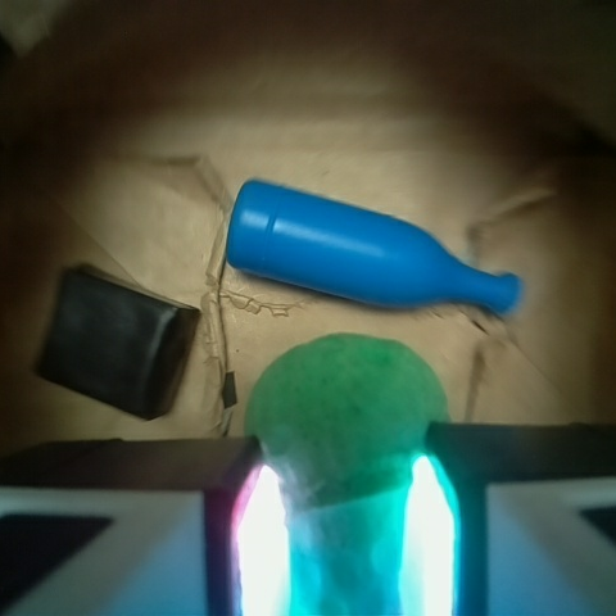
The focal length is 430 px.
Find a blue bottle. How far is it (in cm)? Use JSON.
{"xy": [322, 244], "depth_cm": 14.7}
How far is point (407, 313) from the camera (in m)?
0.18
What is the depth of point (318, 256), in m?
0.15
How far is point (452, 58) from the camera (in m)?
0.16
